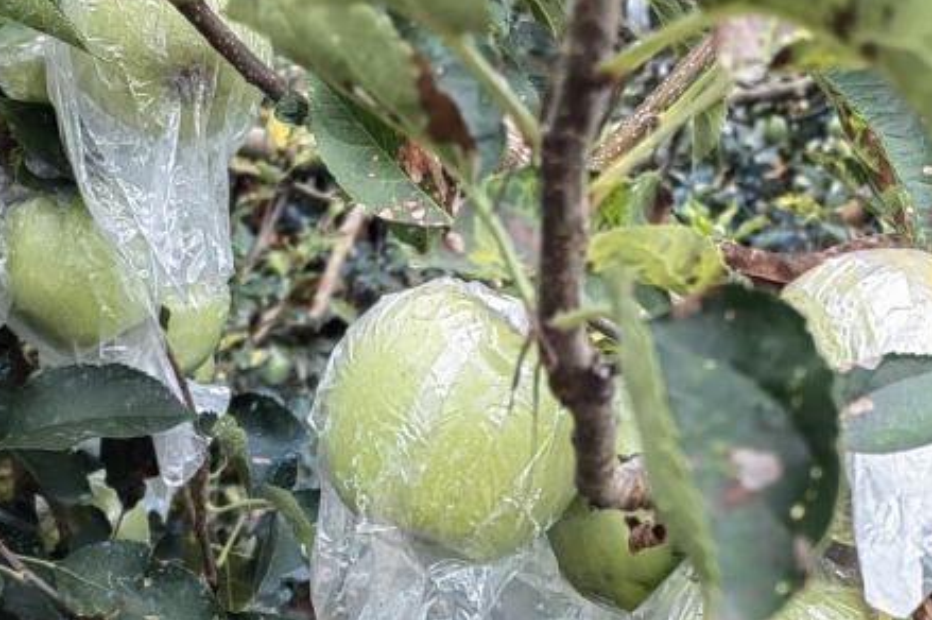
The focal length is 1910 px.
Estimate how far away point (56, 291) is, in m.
0.772
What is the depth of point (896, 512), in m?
0.529
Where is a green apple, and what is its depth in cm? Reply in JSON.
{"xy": [444, 423], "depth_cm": 56.7}
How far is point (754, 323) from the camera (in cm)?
39.5
